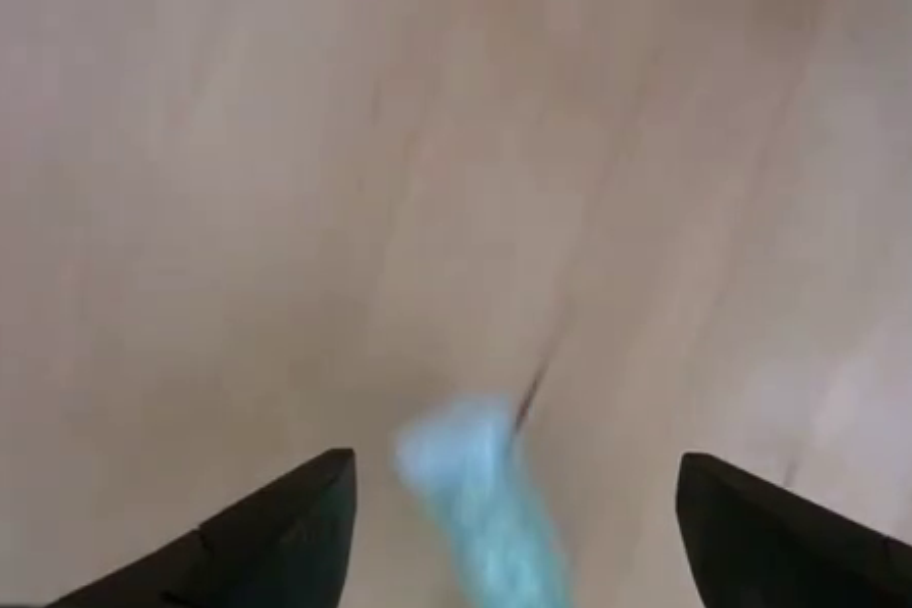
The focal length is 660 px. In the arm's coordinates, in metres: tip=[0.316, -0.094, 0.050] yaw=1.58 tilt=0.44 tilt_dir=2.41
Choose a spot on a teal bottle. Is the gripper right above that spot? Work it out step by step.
Teal bottle: pixel (492, 533)
Going straight down, the gripper lands at: (429, 444)
Offset right in the picture ≈ 0.017 m
Offset up in the picture ≈ -0.023 m
Picture right, in the arm's axes = (cos(yaw), sin(yaw)) = (cos(1.58), sin(1.58)) = (-0.009, 1.000)
Picture up, in the arm's axes = (-sin(yaw), cos(yaw)) = (-1.000, -0.009)
Move = offset right · picture right + offset up · picture up = 0.017 · (-0.009, 1.000) + (-0.023) · (-1.000, -0.009) = (0.023, 0.017) m
Goal = tip + move = (0.316, -0.094) + (0.023, 0.017) = (0.339, -0.077) m
Length of the move = √(0.023² + 0.017²) = 0.029 m
Lined up (within 0.02 m)? 0.029 ≥ 0.02, so no
